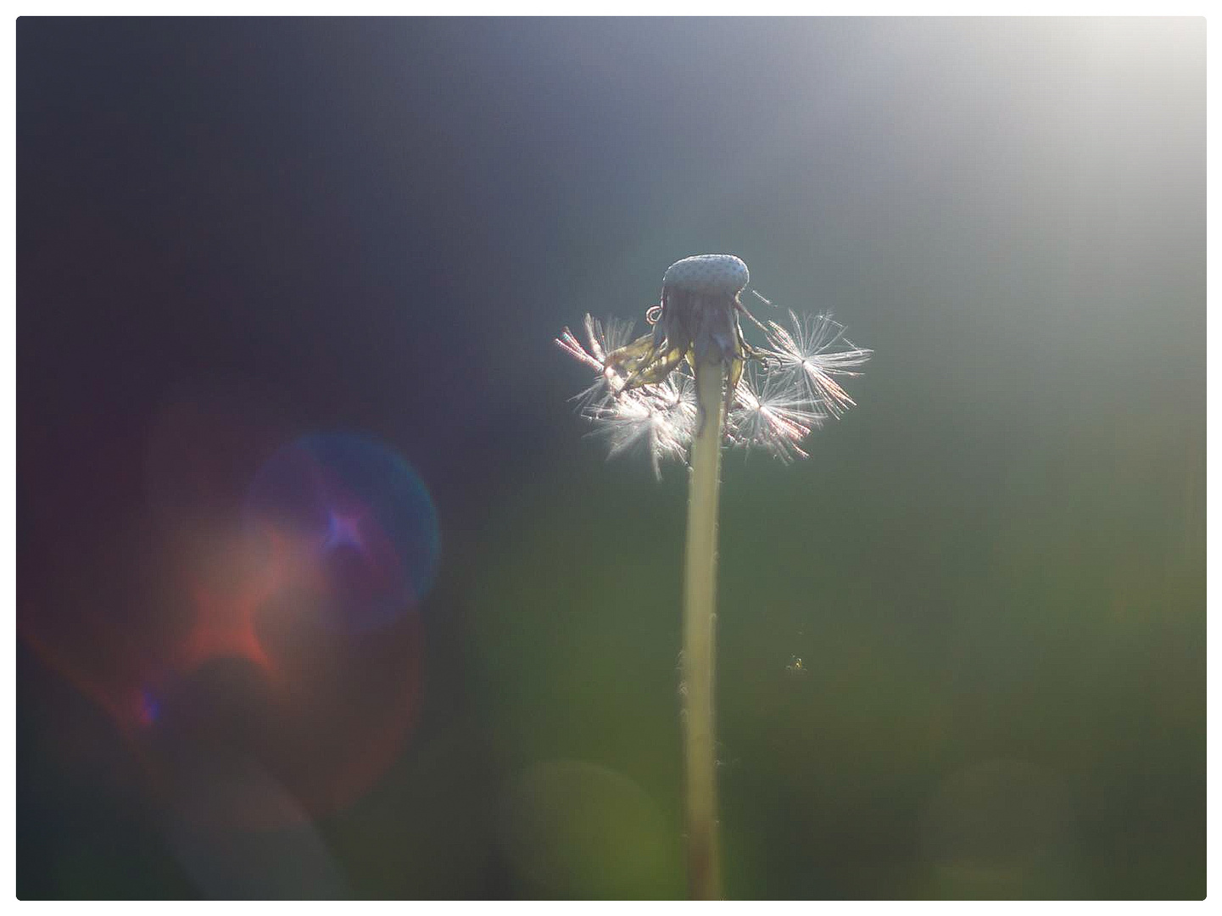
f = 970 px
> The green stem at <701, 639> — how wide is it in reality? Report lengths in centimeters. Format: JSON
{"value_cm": 0.4}
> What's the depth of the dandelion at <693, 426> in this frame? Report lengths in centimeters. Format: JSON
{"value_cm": 13.6}
